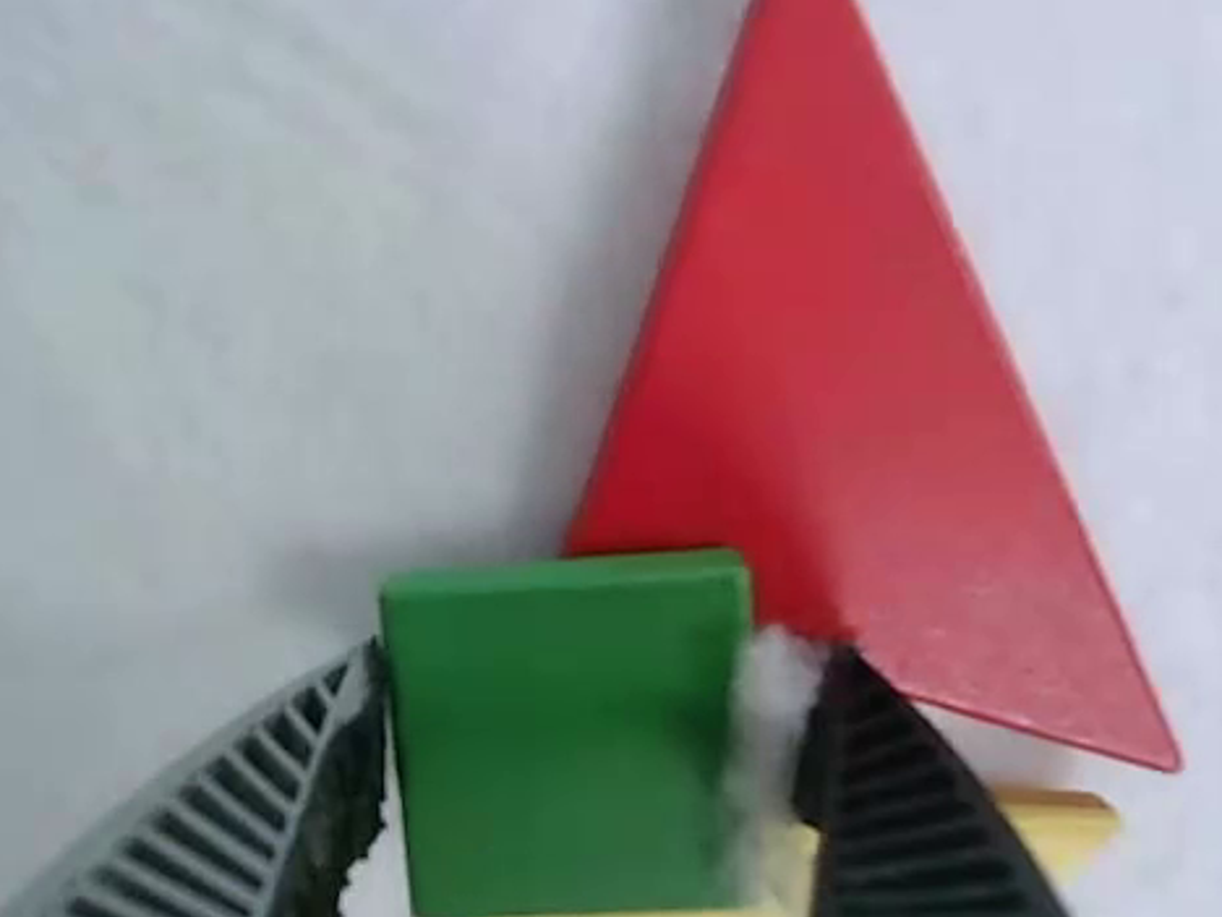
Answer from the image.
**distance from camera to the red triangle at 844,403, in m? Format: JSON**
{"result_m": 0.118}

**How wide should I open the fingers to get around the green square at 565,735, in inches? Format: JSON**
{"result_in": 1.4}

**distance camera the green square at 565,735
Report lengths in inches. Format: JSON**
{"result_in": 4.8}

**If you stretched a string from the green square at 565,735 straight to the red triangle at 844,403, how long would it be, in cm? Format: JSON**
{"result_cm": 4.4}

